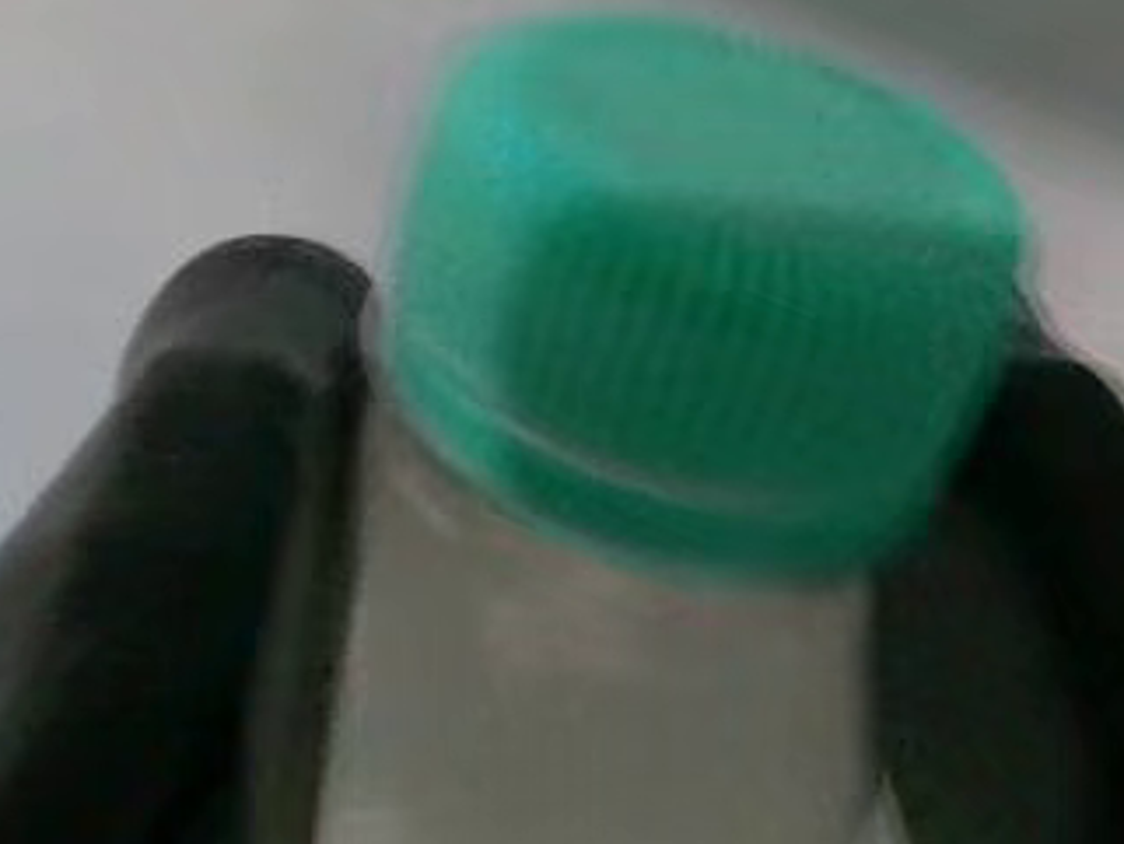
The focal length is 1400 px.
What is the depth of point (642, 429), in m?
0.07
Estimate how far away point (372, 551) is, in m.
0.08
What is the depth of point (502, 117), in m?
0.07
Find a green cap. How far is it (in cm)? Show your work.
Position in the image: (709, 274)
Endpoints: (399, 198), (987, 394)
Apparent span = sqrt((987 - 399)**2 + (394 - 198)**2) = 620 px
Real span ~ 3.1 cm
Depth = focal length * real span / apparent span = 1400 * 3.1 / 620 = 7.0 cm
